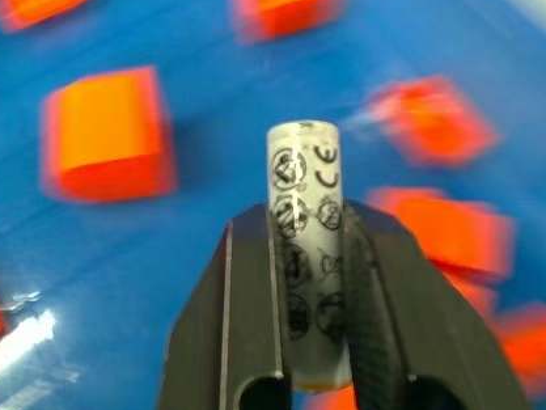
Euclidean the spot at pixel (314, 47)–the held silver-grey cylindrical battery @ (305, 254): 5.3 inches
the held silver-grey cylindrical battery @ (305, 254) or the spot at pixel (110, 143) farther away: the spot at pixel (110, 143)
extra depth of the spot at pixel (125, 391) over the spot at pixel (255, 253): 3.0 inches
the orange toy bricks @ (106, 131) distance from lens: 6.2 inches
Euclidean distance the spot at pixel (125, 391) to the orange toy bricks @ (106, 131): 3.1 inches
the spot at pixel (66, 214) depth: 6.8 inches
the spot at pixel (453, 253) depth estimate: 6.0 inches
